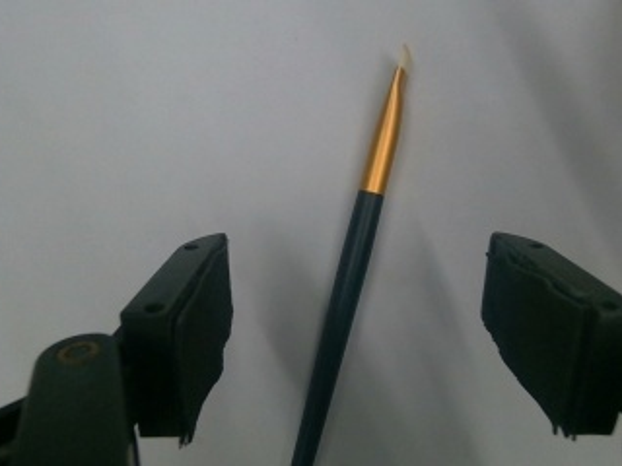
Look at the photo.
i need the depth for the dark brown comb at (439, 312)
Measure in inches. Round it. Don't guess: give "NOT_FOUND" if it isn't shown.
NOT_FOUND
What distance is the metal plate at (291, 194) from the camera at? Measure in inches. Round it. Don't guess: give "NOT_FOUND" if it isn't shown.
NOT_FOUND
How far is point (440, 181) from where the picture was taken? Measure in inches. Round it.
Looks like 5 inches.
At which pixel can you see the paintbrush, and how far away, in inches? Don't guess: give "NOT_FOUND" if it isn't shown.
(346, 292), 5 inches
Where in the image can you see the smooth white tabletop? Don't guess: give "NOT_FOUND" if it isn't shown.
(84, 125)
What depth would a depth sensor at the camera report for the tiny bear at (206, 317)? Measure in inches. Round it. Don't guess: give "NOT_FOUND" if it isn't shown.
NOT_FOUND
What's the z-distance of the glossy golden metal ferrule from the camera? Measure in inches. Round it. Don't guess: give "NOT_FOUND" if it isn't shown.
About 5 inches from the camera.
